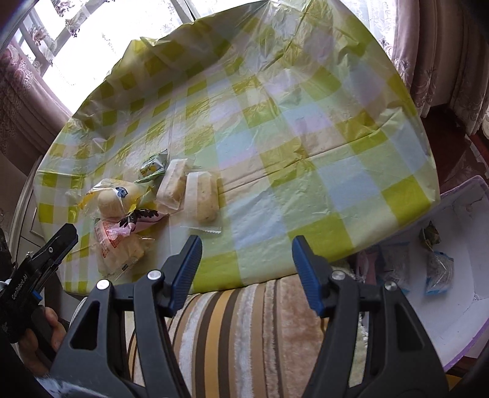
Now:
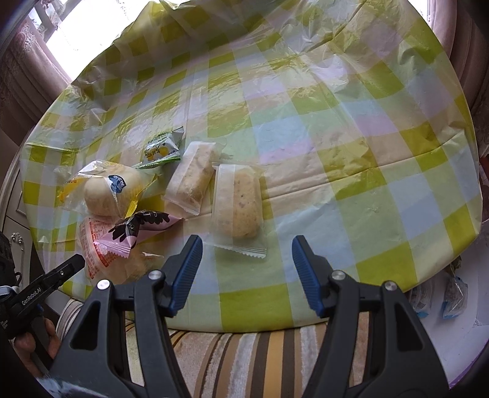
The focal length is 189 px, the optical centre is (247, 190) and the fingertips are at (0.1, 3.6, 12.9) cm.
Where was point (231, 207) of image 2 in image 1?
[195, 200]
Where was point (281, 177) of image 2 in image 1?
[232, 176]
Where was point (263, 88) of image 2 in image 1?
[226, 110]
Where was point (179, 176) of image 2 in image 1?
[164, 184]
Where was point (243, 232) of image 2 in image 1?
[204, 216]
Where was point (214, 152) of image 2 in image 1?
[187, 165]
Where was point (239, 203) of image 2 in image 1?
[201, 196]
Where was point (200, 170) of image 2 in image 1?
[178, 179]
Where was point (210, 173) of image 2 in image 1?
[185, 180]
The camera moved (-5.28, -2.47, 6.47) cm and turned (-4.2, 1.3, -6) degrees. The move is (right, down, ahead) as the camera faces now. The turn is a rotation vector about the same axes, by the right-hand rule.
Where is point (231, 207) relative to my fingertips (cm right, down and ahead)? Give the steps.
Same point in image 1: (195, 200)
Lens distortion: small
Corrected for the turn = (195, 200) rotated by (4.2, -1.3, 6) degrees = (190, 180)
Disparity in x = 190 - 231 = -41 px
Pixels from centre = 190 - 247 = -57 px
Depth = (focal length * move right - pixels from centre * move ahead) / disparity = (189 * (-5.28) - (-57) * 6.47) / (-41) = (-997.92 - (-368.79)) / (-41) = -629.13 / (-41) = 15.3 cm
Right of the camera = (x - centre x) * depth / focal length = (231 - 247) * 15.3 / 189 = -1.3 cm
Down from the camera = (y - centre y) * depth / focal length = (207 - 190) * 15.3 / 189 = 1.4 cm
Offset = (right, down, depth) - fingertips = (-1.3, 1.4, 15.3) - (0.1, 3.6, 12.9) = (-1.4, -2.2, 2.4) cm
Is that point where the fingertips would close? no
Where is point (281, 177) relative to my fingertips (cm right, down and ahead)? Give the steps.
Same point in image 1: (232, 176)
Lens distortion: small
Corrected for the turn = (232, 176) rotated by (4.2, -1.3, 6) degrees = (230, 160)
Disparity in x = 230 - 281 = -51 px
Pixels from centre = 230 - 247 = -17 px
Depth = (focal length * move right - pixels from centre * move ahead) / disparity = (189 * (-5.28) - (-17) * 6.47) / (-51) = (-997.92 - (-109.99)) / (-51) = -887.93 / (-51) = 17.4 cm
Right of the camera = (x - centre x) * depth / focal length = (281 - 247) * 17.4 / 189 = 3.1 cm
Down from the camera = (y - centre y) * depth / focal length = (177 - 190) * 17.4 / 189 = -1.2 cm
Offset = (right, down, depth) - fingertips = (3.1, -1.2, 17.4) - (0.1, 3.6, 12.9) = (3.0, -4.8, 4.5) cm
Is that point where the fingertips would close? no
